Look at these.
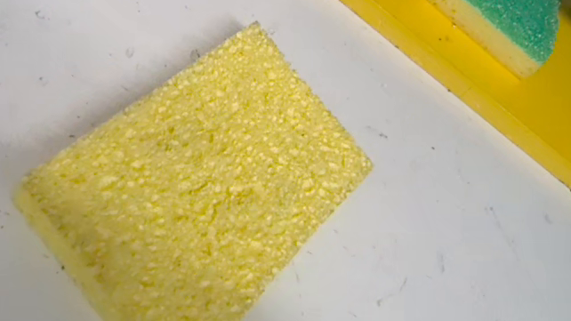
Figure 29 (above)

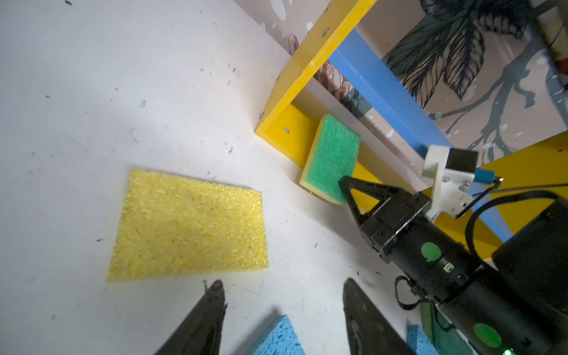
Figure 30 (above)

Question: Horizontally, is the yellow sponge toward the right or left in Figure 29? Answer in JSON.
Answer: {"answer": "left"}

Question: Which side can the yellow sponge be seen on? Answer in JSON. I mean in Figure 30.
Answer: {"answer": "left"}

